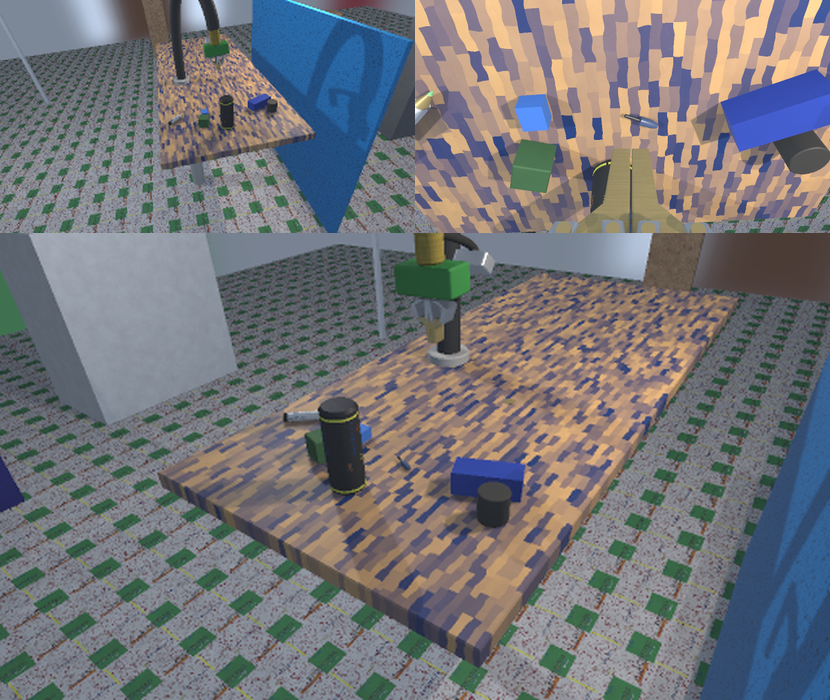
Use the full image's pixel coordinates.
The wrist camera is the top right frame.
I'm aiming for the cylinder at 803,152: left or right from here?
right
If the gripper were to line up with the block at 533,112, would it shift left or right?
left
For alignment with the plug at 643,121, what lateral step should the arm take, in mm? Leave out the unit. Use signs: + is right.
14
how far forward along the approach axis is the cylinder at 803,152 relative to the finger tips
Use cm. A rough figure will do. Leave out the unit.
12
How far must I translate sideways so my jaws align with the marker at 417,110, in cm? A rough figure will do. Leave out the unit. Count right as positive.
-21
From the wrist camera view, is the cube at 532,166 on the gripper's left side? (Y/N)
Y.
